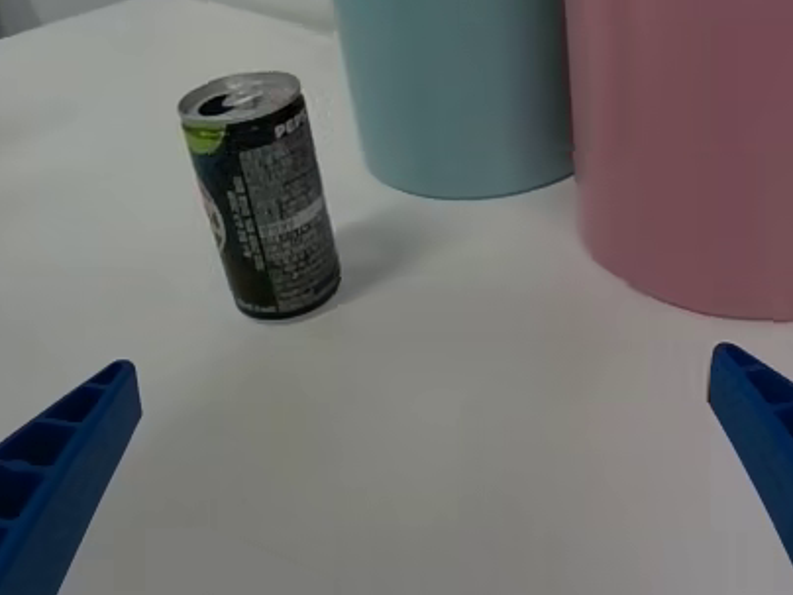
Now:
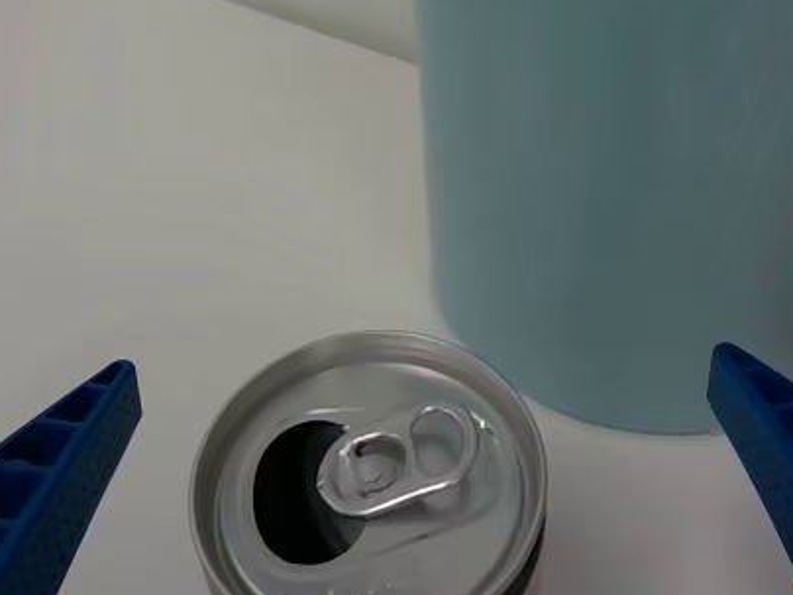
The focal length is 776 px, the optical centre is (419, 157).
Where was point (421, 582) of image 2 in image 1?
[243, 114]
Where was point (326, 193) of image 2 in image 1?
[318, 113]
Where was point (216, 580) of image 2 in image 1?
[181, 119]
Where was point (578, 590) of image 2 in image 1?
[390, 250]
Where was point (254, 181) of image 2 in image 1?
hidden
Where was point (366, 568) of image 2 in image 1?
[228, 113]
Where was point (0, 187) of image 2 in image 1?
[131, 119]
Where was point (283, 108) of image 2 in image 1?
[304, 76]
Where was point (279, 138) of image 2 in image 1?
hidden
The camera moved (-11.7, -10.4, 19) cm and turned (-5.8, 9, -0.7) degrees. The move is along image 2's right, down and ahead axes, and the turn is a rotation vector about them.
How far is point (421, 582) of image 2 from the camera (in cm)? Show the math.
Match in image 1: (243, 114)
Lens distortion: small
Without the rotation = (243, 114) rotated by (5.8, -9, 0.7) degrees = (107, 27)
Disparity in y = 27 - 582 = -555 px
Pixels from centre = 27 - 157 = -130 px
Depth = (focal length * move down - pixels from centre * move ahead) / disparity = (776 * (-10.4) - (-130) * 19) / (-555) = (-8070.4 - (-2470)) / (-555) = -5600.4 / (-555) = 10.1 cm
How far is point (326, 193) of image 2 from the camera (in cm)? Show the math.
Match in image 1: (318, 113)
Lens distortion: small
Without the rotation = (318, 113) rotated by (5.8, -9, 0.7) degrees = (189, 28)
Disparity in y = 28 - 193 = -165 px
Pixels from centre = 28 - 157 = -129 px
Depth = (focal length * move down - pixels from centre * move ahead) / disparity = (776 * (-10.4) - (-129) * 19) / (-165) = (-8070.4 - (-2451)) / (-165) = -5619.4 / (-165) = 34.1 cm
